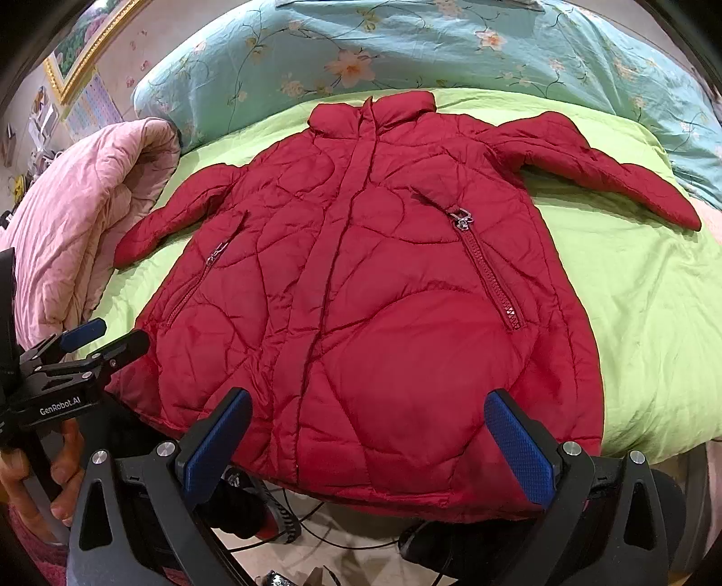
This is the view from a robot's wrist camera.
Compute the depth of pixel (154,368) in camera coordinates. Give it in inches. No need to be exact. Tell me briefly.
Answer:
Maybe 10in.
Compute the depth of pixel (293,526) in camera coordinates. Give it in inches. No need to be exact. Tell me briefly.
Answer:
Maybe 18in.
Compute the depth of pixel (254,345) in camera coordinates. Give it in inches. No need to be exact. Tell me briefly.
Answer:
Maybe 10in.
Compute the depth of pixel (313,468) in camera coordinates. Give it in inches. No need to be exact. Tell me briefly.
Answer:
Maybe 7in.
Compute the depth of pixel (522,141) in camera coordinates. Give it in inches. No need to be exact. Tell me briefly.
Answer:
Maybe 10in.
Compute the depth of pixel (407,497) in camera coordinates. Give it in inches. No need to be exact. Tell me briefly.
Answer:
Maybe 6in.
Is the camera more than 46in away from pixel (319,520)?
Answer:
no
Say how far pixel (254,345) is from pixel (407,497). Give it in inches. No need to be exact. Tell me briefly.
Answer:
~8in
